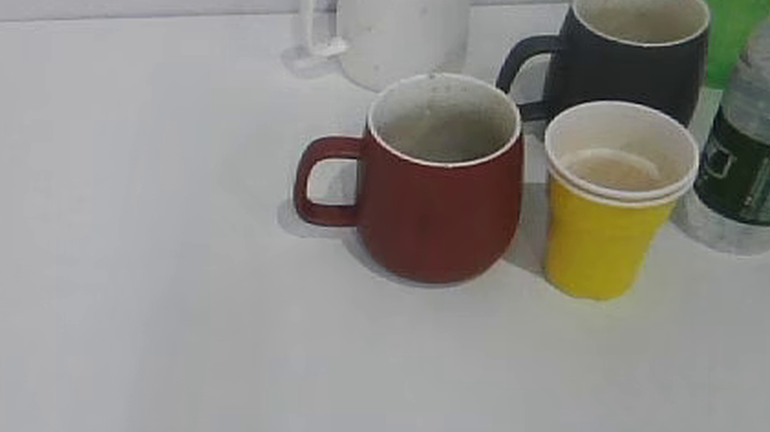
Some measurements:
What is the distance between the camera and the cup at x=450, y=174, in inches?
16.8
From the cup at x=450, y=174, how far is the label at x=756, y=183, in inches?
6.4
To grasp the cup at x=450, y=174, what opening width is needed, in inches?
3.6
